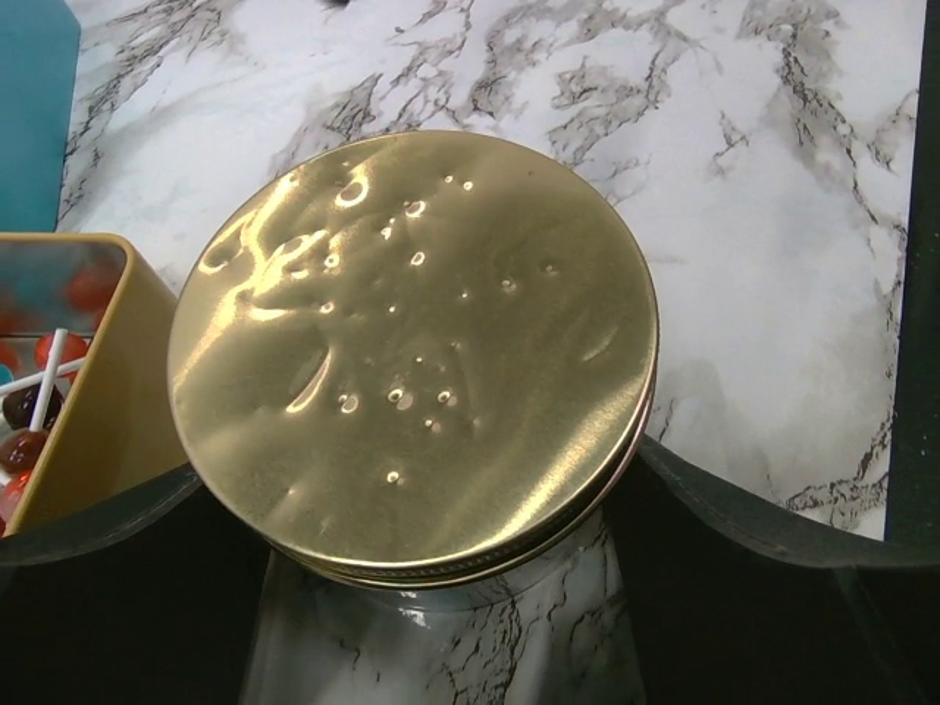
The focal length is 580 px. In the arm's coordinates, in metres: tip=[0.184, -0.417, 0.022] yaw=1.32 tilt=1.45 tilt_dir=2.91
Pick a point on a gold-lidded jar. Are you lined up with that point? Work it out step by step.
Gold-lidded jar: at (416, 337)
Going straight down, the gripper lands at: (449, 432)
Error right in the picture ~ 0.003 m
Error up in the picture ~ -0.014 m (as if seen from straight overhead; perspective puts the point's pixel above the landing spot)
Picture right, in the arm's axes = (cos(yaw), sin(yaw)) = (cos(1.32), sin(1.32)) = (0.248, 0.969)
Picture up, in the arm's axes = (-sin(yaw), cos(yaw)) = (-0.969, 0.248)
Move = error right * picture right + error up * picture up = 0.003 * (0.248, 0.969) + (-0.014) * (-0.969, 0.248) = (0.014, -0.001) m
New position = tip + move = (0.184, -0.417) + (0.014, -0.001) = (0.198, -0.418) m
Length of the move = sqrt(0.014**2 + (-0.001)**2) = 0.014 m
Lined up (within 0.02 m)? 0.014 < 0.02, so yes
